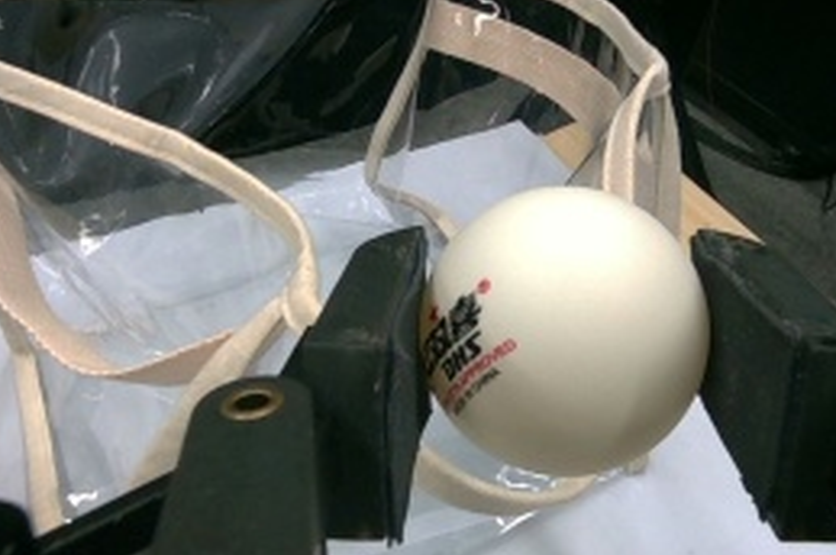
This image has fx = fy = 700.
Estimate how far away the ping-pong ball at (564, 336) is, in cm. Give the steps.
Actual span ≈ 3.7 cm
Opposite edges: (564, 188), (564, 475)
Span in pixels = 475 - 188 = 287 px
Depth = focal length · actual span / span in pixels = 700 · 3.7 / 287 = 9.0 cm
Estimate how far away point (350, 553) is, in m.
0.302
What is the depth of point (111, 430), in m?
0.333
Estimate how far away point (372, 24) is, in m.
0.346
